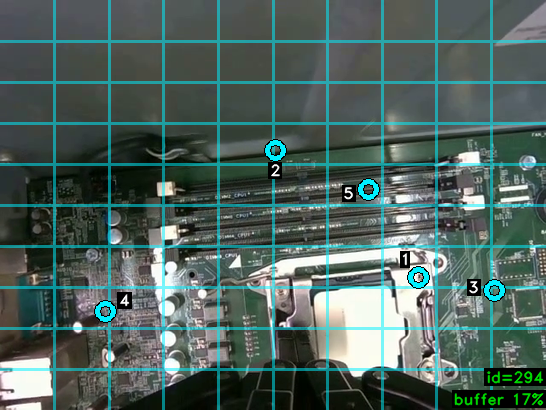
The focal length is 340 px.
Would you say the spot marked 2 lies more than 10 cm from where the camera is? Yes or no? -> Yes
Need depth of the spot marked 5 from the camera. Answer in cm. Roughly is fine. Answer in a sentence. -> Seen from the camera, the spot marked 5 lies at a depth of 17 cm.
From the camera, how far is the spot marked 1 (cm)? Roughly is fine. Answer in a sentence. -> Along the camera's viewing axis, the spot marked 1 is 17 cm out.
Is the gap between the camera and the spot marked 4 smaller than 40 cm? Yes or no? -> Yes
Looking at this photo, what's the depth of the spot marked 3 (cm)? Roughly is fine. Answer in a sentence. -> Looking through the camera, the spot marked 3 is about 17 cm away.
